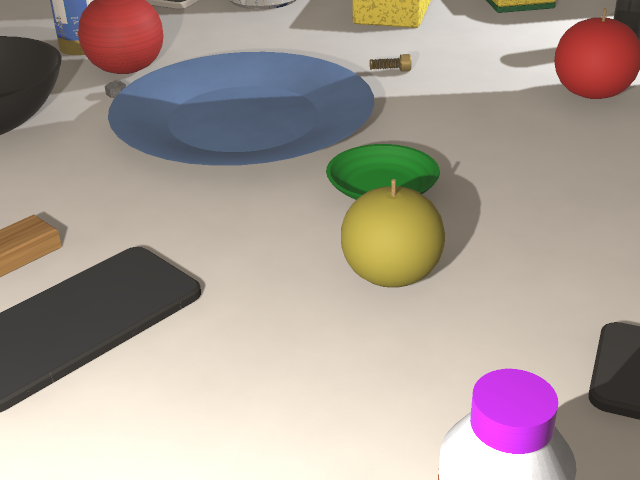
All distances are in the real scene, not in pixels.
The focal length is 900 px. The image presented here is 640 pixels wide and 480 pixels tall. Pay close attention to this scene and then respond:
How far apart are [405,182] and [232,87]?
8.76 inches

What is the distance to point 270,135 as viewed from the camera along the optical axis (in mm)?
712

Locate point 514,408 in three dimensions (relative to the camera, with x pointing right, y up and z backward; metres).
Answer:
(0.068, -0.059, -0.315)

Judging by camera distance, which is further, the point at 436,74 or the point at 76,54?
the point at 76,54

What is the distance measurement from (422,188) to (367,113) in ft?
0.35

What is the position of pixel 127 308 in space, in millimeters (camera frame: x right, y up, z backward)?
(-112, -40, -522)

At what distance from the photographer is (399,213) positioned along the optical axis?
1.685 ft

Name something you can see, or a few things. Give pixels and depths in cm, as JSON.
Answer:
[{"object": "plate", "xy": [241, 108], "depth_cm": 75.5}, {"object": "bolt", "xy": [392, 63], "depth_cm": 81.2}]

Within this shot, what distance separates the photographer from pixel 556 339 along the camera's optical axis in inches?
19.76

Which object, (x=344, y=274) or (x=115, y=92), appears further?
(x=115, y=92)

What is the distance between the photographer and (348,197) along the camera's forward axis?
0.64 meters

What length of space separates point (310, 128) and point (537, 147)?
17.8cm

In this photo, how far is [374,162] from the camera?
665mm

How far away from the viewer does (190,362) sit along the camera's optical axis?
1.621 ft

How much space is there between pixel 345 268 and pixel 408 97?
25.9cm

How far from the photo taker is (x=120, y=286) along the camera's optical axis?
541mm

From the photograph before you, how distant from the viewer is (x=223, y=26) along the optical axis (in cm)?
93.1

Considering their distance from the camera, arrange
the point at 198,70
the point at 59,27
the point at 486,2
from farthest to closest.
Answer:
the point at 486,2, the point at 59,27, the point at 198,70
